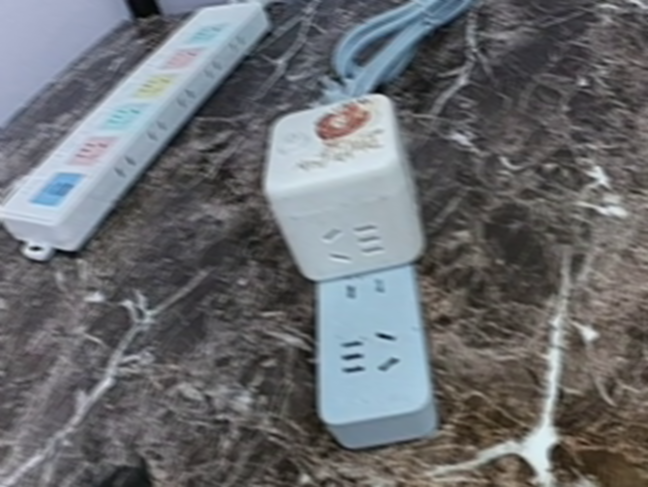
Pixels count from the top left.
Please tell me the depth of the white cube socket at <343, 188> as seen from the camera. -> 24.6 cm.
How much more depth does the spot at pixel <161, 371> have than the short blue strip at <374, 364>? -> 6.7 cm.
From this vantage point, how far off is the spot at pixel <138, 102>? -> 47.5 cm.
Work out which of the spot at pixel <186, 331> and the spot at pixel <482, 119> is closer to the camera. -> The spot at pixel <186, 331>.
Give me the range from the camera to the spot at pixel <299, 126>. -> 27.5 cm.
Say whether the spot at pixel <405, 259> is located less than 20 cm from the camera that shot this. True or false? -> False.
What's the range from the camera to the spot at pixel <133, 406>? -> 30.2 cm.
